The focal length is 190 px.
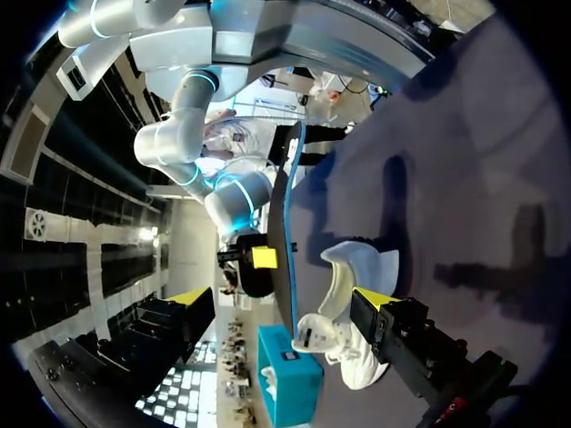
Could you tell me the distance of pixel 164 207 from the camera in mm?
5824

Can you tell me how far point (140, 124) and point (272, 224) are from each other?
18.634ft

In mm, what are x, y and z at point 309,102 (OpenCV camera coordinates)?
(424, -1952, 2939)

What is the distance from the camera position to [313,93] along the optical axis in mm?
2117

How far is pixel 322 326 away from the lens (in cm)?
27.2

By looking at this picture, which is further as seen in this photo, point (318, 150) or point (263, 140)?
point (318, 150)

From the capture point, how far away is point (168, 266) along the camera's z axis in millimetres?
5802

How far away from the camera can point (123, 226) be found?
417.1 cm

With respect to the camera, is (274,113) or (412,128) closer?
(412,128)

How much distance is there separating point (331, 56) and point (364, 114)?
4.070 ft

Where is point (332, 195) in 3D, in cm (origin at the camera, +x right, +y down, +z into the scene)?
(13.0, -5.1, 52.3)

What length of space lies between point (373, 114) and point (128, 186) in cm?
615.9

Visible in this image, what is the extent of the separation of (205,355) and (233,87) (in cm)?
820.9

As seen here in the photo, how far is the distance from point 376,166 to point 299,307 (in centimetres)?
56.7

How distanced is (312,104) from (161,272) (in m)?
6.96

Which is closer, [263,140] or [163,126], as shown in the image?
[163,126]

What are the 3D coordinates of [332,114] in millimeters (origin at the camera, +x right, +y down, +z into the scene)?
(580, -1227, 2110)

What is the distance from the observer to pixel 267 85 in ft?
8.24

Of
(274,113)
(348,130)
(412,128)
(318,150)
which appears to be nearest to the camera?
(412,128)

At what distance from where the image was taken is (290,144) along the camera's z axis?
0.23 m

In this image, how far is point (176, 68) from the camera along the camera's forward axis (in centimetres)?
37.6

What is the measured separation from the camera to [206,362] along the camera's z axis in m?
5.34

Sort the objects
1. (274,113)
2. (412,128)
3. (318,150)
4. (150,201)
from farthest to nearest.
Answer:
1. (150,201)
2. (274,113)
3. (318,150)
4. (412,128)
